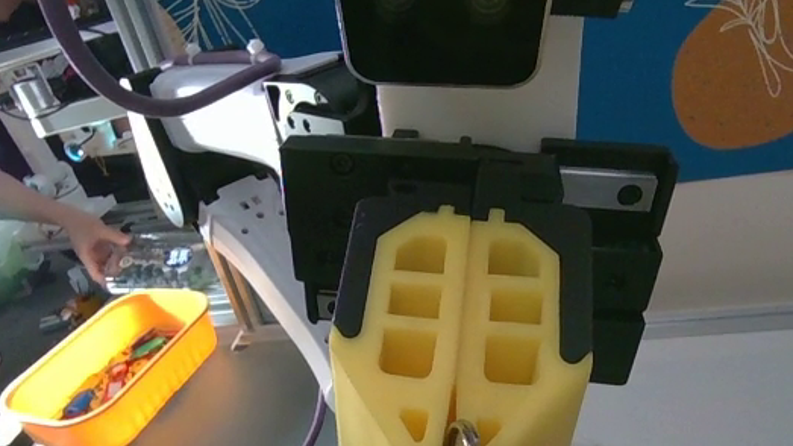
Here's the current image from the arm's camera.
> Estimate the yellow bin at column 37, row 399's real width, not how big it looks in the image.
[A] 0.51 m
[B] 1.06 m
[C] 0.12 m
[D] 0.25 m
D
